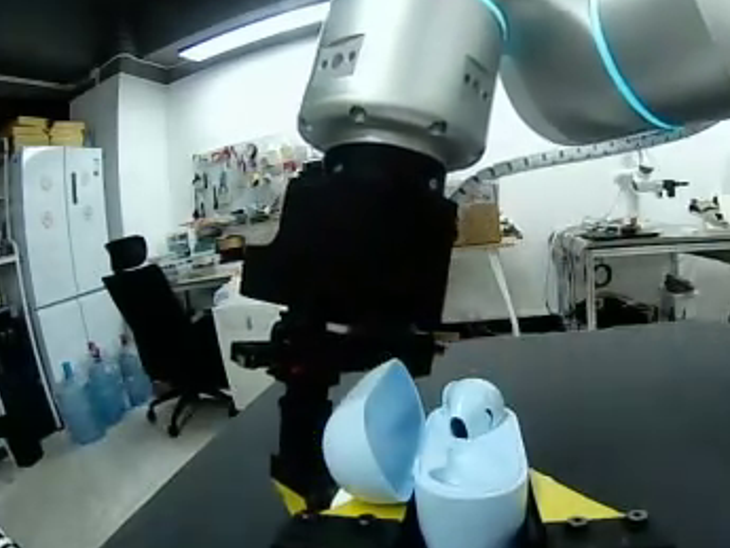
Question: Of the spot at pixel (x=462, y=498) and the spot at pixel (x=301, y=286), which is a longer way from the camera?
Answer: Probably the spot at pixel (x=301, y=286).

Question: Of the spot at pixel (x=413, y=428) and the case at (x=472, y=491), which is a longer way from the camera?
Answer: Probably the spot at pixel (x=413, y=428).

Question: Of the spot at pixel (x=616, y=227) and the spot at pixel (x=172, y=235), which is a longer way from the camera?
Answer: Probably the spot at pixel (x=172, y=235).

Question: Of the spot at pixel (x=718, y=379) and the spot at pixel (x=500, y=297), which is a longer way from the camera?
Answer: Probably the spot at pixel (x=500, y=297).

